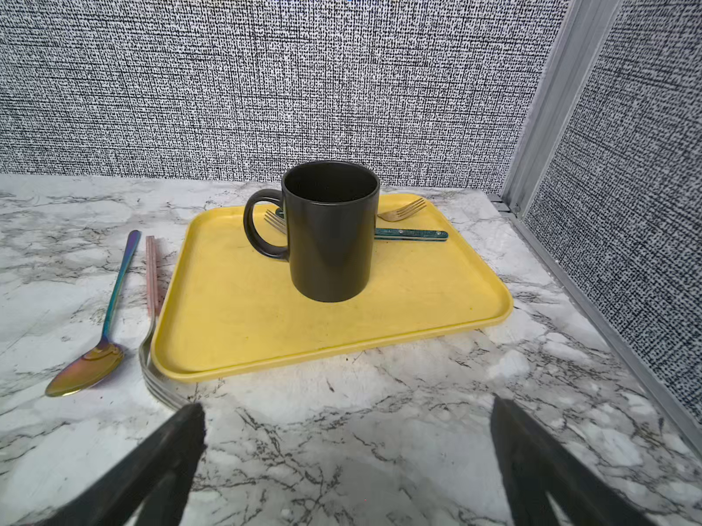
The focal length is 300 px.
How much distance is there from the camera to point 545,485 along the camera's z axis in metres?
0.076

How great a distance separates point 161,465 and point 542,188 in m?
0.521

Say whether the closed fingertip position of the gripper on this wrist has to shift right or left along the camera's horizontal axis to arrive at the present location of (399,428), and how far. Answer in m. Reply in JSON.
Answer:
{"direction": "right", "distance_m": 0.033}

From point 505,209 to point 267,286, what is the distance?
38.9cm

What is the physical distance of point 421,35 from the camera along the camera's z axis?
0.384 m

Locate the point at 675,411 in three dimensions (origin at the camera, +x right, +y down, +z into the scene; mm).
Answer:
(257, 110, 241)

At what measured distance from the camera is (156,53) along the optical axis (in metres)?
0.382

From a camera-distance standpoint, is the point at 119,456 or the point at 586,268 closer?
the point at 119,456

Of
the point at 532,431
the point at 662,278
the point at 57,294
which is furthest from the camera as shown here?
the point at 662,278

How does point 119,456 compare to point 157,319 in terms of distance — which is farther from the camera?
point 157,319

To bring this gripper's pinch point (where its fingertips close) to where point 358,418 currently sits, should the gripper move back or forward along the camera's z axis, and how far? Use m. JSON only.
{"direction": "forward", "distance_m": 0.107}

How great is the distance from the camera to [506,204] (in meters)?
0.503

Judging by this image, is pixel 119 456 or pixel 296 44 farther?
pixel 296 44

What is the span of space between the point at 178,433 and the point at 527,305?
0.302 metres

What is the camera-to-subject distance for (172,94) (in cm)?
40.8

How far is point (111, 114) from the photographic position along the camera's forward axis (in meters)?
0.420

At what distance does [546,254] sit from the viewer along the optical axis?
0.423 m

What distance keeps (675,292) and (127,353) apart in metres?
0.484

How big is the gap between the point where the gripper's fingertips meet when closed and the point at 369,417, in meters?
0.120

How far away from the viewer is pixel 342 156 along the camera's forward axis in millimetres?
464

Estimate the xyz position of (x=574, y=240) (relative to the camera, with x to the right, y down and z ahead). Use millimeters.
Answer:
(298, -28, 396)

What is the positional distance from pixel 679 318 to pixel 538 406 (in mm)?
185

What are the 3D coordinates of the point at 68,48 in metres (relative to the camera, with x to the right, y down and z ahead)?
(-0.375, -0.265, 0.376)

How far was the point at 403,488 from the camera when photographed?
6.93 inches

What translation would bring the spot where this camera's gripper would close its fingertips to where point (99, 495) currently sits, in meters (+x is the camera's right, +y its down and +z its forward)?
(-0.051, -0.003, -0.035)

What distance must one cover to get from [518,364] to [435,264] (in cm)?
12.2

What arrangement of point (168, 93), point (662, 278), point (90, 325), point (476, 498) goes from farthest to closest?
point (168, 93) → point (662, 278) → point (90, 325) → point (476, 498)
